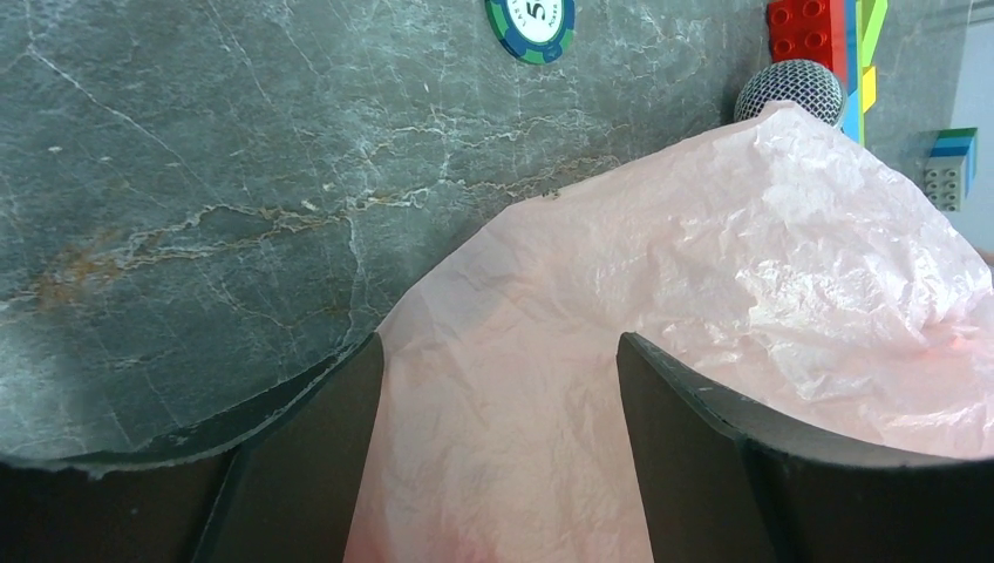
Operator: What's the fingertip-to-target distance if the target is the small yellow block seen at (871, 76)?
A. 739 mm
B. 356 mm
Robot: B.
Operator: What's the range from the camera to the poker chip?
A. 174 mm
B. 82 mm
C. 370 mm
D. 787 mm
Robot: A.
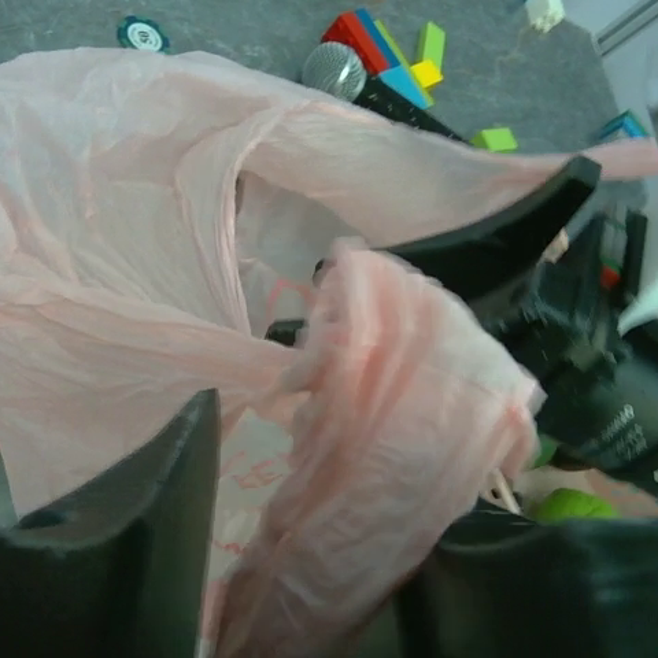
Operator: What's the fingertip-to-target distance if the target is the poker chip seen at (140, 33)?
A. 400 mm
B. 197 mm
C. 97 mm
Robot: A.
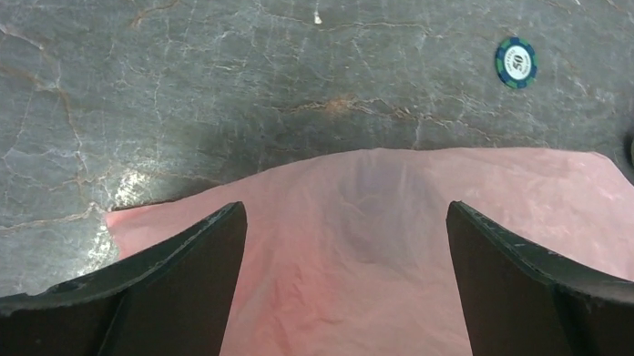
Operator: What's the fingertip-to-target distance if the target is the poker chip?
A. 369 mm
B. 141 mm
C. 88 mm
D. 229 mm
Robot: D.
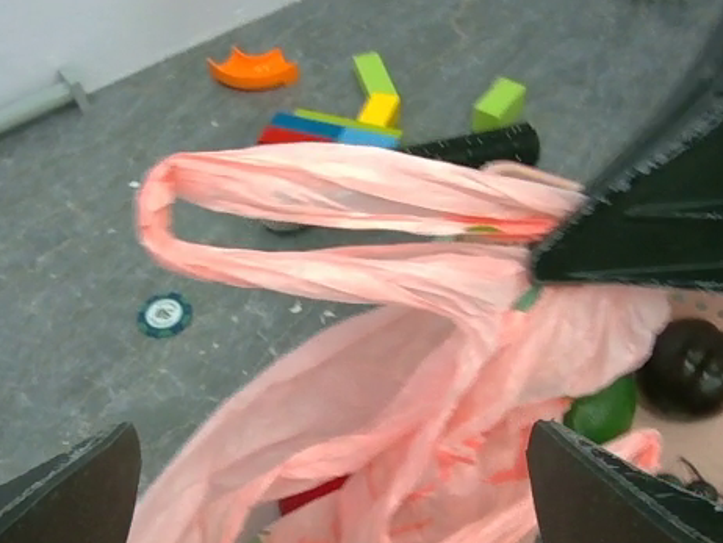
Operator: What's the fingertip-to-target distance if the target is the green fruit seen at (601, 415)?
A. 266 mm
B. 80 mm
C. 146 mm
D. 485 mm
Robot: A.
